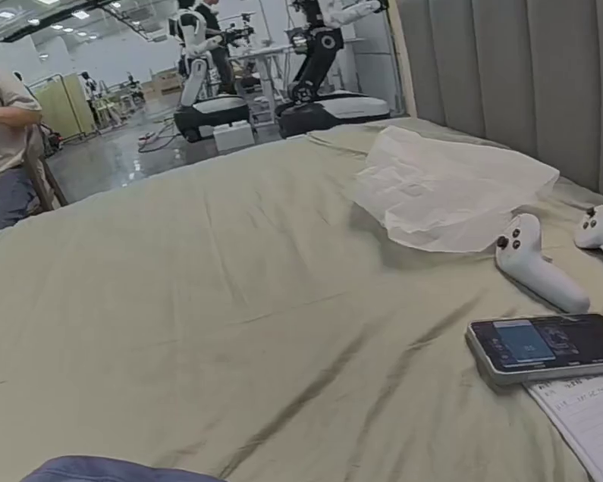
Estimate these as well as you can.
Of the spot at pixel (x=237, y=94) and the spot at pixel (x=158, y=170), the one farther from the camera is the spot at pixel (x=237, y=94).
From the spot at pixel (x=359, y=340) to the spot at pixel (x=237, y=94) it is 4.17 metres.
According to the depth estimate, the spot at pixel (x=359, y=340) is 0.37 metres from the camera.
